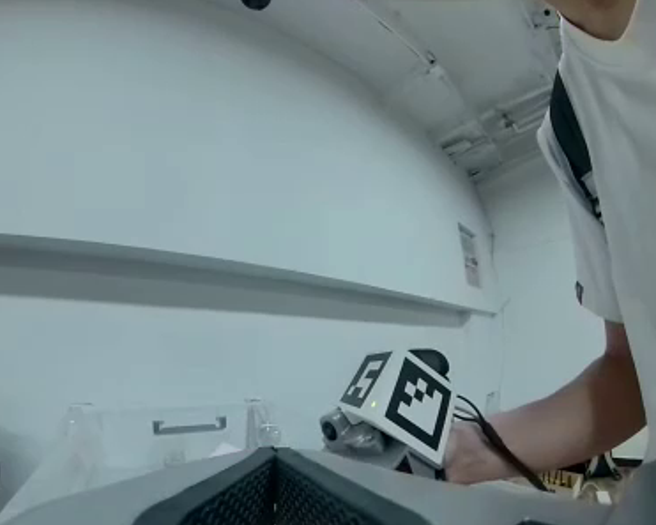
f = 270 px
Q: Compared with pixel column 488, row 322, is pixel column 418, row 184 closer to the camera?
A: Yes.
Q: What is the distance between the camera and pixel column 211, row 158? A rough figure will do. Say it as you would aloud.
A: Ninety-seven centimetres.
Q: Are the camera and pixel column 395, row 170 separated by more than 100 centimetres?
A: Yes.
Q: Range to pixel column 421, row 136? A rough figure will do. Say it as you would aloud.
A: Two hundred nineteen centimetres.
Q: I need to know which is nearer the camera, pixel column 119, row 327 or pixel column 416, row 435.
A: Pixel column 416, row 435.
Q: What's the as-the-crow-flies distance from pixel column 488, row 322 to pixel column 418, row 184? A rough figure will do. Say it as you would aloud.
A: One hundred forty-four centimetres.
